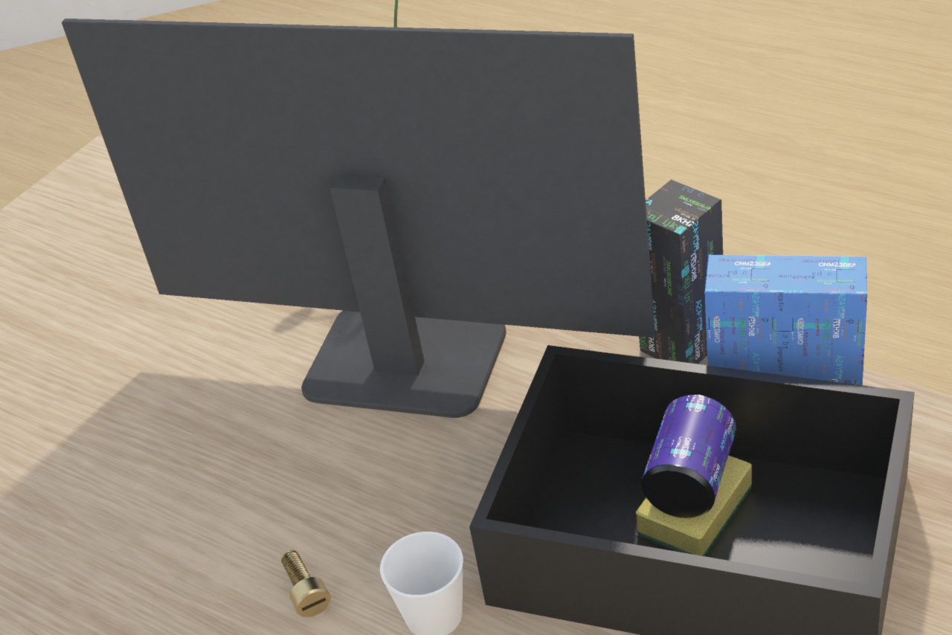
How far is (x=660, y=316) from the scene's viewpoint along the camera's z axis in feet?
5.40

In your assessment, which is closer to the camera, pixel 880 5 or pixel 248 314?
pixel 248 314

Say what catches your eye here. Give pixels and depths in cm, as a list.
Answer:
- cup (425, 575): 146.4 cm
- monitor (383, 187): 155.7 cm

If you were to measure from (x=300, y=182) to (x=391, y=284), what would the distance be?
0.15 m

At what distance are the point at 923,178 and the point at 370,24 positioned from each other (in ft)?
4.82

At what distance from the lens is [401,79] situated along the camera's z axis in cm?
147.0

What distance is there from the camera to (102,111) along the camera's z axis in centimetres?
161.1

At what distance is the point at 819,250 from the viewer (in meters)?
2.79

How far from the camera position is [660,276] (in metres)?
1.60

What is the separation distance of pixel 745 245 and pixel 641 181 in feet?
4.59

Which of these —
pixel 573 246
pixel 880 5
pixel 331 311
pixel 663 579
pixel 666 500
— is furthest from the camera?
pixel 880 5

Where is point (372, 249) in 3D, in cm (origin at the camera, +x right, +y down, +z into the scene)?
(-11.3, -7.5, 160.1)

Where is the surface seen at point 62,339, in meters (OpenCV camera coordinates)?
(-0.531, 0.028, 1.873)

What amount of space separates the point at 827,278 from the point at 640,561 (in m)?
0.36

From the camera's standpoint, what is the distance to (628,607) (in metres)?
1.39

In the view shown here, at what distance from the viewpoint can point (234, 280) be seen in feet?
5.69

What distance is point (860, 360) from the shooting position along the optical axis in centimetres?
151.4

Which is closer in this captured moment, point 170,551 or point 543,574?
point 543,574
